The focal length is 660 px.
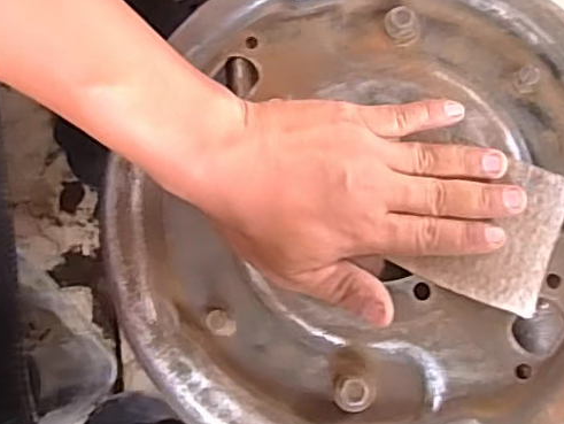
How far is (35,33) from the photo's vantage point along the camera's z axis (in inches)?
11.23

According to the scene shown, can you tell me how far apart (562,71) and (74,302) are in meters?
0.541

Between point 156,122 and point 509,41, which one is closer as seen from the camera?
point 156,122

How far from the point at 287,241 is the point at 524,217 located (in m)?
0.135

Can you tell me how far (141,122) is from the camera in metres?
0.306

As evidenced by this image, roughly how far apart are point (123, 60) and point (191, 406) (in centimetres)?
17.6

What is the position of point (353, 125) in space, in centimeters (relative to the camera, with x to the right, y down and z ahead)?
(3.7, -4.5, 34.1)

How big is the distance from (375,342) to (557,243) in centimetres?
11.5

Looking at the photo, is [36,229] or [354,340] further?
[36,229]

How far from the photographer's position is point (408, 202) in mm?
347

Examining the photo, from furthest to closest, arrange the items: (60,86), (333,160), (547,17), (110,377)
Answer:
(110,377)
(547,17)
(333,160)
(60,86)

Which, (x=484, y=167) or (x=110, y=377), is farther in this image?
(x=110, y=377)

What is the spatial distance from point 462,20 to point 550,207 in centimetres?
12.3

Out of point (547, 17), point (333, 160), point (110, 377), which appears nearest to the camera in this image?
point (333, 160)

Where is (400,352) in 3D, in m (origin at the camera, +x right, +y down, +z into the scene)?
(0.064, 0.075, 0.359)

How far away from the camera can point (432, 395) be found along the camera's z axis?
35.2cm

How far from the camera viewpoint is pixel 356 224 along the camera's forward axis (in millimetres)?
334

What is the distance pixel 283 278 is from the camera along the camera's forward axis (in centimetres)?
34.1

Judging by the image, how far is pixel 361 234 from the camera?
1.101 ft

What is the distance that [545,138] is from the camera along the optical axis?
1.205 ft

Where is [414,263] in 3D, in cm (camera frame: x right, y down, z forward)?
(7.2, 2.8, 35.9)

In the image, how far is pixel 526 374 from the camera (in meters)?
0.346

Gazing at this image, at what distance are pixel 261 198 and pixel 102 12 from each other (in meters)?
0.110
